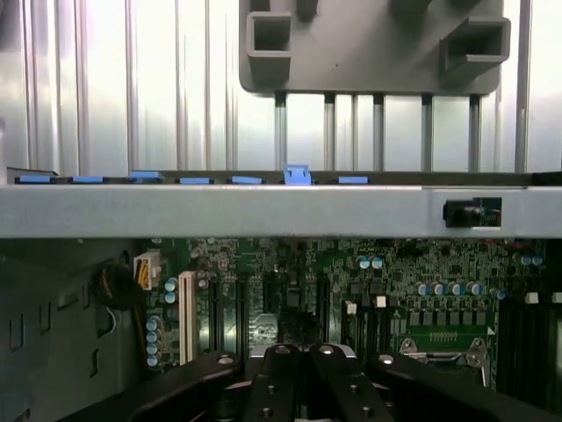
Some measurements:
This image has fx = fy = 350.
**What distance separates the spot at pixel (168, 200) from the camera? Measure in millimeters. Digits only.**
110

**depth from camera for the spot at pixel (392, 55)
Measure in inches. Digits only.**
10.7

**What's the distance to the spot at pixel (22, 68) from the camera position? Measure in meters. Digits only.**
0.269

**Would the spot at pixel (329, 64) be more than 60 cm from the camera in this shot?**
Nope.

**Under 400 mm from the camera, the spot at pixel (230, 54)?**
Yep.

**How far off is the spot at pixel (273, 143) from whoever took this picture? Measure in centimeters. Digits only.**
27.8

